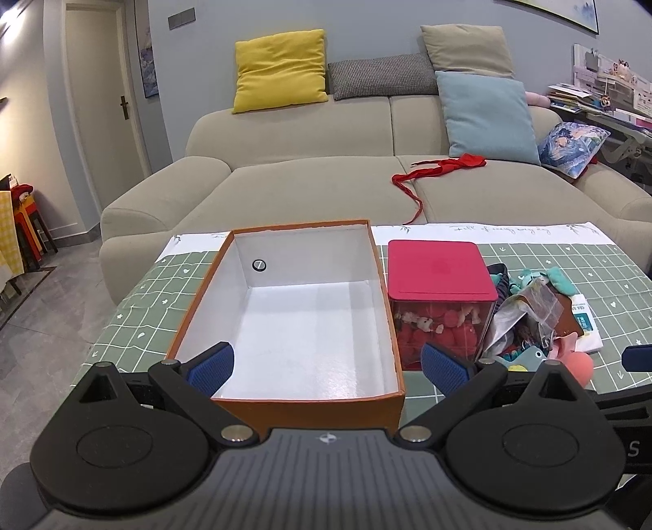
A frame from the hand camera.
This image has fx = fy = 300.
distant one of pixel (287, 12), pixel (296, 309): pixel (287, 12)
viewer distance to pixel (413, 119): 117 centimetres
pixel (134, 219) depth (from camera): 82 centimetres
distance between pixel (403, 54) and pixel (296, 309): 138 centimetres
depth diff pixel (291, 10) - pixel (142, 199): 21 centimetres
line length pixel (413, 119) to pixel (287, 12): 84 centimetres
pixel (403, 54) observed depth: 116 centimetres
